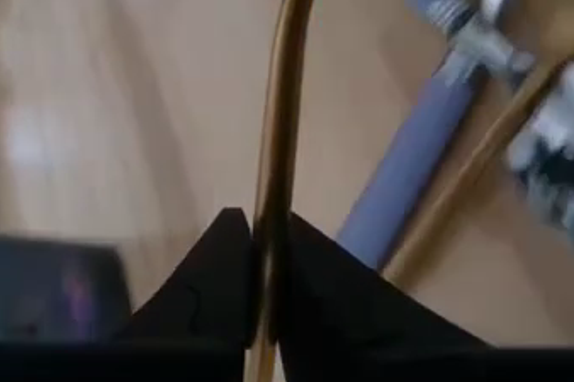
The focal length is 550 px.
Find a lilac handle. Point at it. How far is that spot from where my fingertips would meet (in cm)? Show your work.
Where the fingertips would meet: pixel (268, 241), depth ≈ 11.0 cm
Lilac handle: pixel (386, 204), depth ≈ 16.1 cm
Forward = object depth − fingertip depth = 16.1 − 11.0 = 5.1 cm
Right of the fingertips ≈ 3.9 cm
Down from the fingertips ≈ -0.2 cm
Total distance = √(forward² + right² + down²) = √(5.1² + 3.9² + (-0.2)²) = 6.4 cm
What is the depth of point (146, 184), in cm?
27.9
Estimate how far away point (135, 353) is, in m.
0.035
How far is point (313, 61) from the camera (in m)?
0.197
